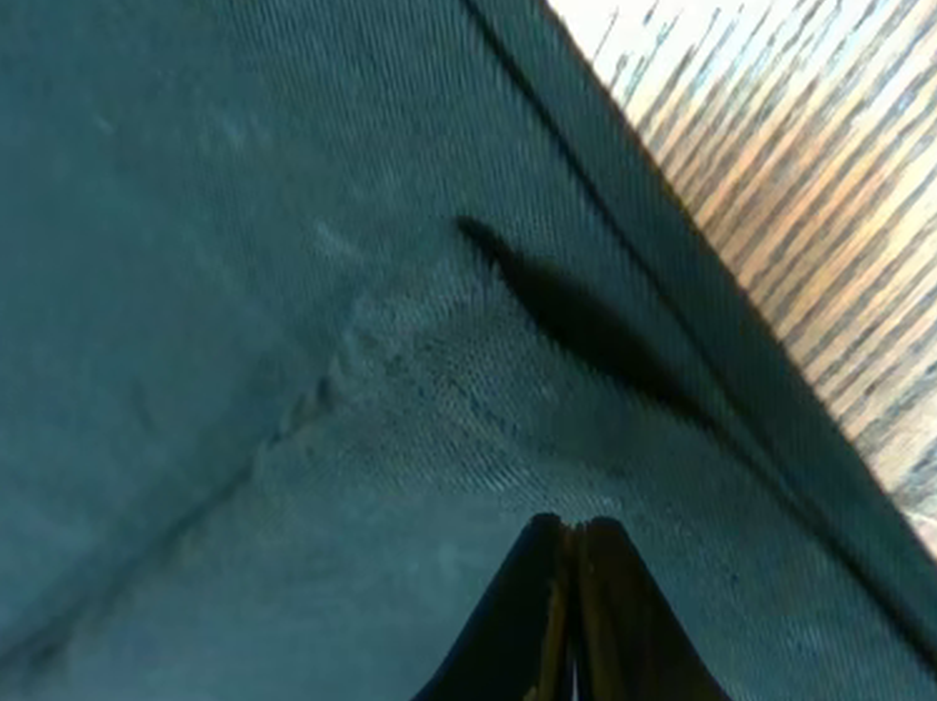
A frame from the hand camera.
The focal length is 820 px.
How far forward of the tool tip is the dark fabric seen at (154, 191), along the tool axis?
~1.9 inches
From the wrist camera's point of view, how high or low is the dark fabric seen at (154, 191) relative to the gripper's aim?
1.1 inches up
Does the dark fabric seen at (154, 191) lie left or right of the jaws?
left
